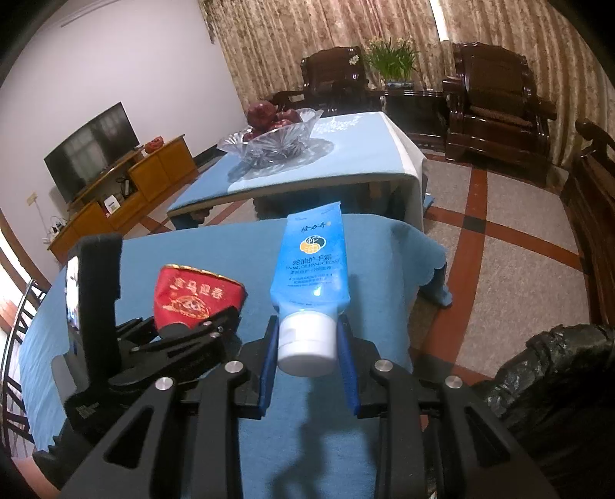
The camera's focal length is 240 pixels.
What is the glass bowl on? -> The far table with a light blue cover
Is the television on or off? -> The television's screen is dark, so it looks off.
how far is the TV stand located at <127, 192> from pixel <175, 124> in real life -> The straight-line distance between pixel <175, 124> and the TV stand located at <127, 192> is 3.7 feet.
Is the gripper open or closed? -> The gripper is partly closed, with its fingers around the blue tube.
